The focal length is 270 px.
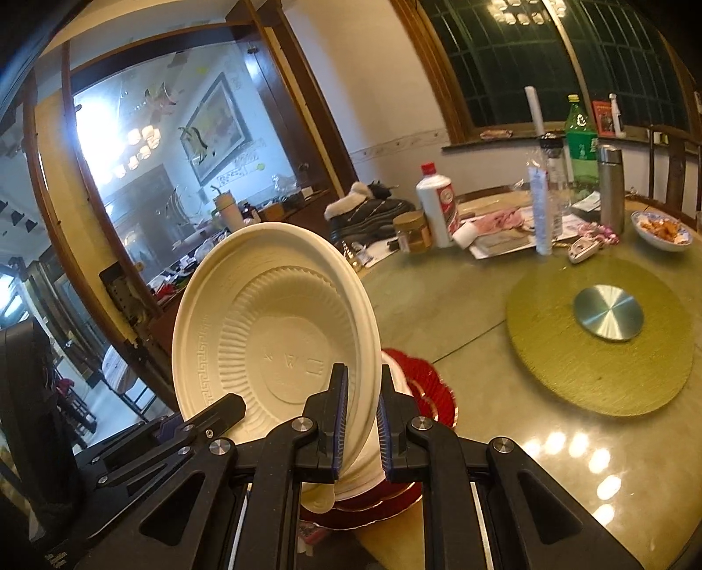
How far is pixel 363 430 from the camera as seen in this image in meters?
0.10

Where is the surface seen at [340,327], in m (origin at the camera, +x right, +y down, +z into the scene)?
(-0.010, 0.014, 0.152)

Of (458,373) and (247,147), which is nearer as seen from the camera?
(458,373)

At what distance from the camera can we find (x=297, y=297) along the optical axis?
164mm

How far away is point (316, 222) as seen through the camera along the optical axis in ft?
5.09

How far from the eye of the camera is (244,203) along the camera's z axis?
4.276 feet

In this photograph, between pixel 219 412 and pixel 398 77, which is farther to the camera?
pixel 398 77

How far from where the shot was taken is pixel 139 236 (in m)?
0.92

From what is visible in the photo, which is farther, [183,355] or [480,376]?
[480,376]

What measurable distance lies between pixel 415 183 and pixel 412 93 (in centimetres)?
66.9

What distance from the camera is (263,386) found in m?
0.17

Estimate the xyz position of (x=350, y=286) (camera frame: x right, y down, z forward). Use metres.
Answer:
(-0.003, -0.006, 0.106)

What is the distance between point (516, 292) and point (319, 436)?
406mm

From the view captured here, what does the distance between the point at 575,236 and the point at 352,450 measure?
1.942ft

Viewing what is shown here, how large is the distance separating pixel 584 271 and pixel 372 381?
460 millimetres

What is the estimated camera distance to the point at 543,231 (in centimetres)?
39.2

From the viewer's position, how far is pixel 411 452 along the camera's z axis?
2.82 inches
